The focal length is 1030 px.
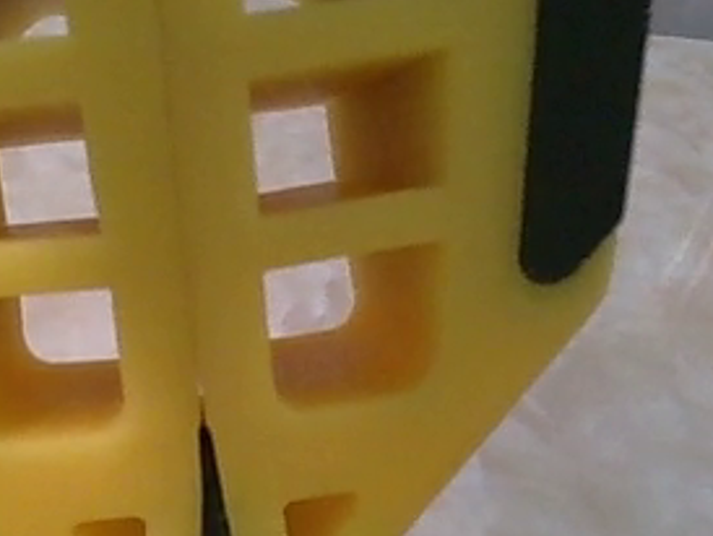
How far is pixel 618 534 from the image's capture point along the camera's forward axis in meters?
0.333

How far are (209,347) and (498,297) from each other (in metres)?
0.018

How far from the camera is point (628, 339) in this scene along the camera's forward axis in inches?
16.60

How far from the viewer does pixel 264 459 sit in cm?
6.4

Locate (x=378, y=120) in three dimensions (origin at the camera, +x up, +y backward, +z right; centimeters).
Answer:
(0.9, -6.6, 0.1)

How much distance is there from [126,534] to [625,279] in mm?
411

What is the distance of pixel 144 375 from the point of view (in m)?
0.060

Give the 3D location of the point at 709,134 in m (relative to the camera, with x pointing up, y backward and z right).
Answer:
(0.072, -0.598, 0.190)

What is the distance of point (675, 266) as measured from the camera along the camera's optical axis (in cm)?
47.6

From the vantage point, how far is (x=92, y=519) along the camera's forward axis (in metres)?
0.064

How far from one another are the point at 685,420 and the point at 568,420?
0.047 meters

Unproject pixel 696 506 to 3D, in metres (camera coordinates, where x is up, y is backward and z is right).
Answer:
(-0.080, -0.353, 0.112)

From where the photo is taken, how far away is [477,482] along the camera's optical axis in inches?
13.27

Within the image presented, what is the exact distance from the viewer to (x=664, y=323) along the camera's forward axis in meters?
0.436

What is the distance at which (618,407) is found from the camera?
0.386 meters

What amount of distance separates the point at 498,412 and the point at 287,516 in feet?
0.053
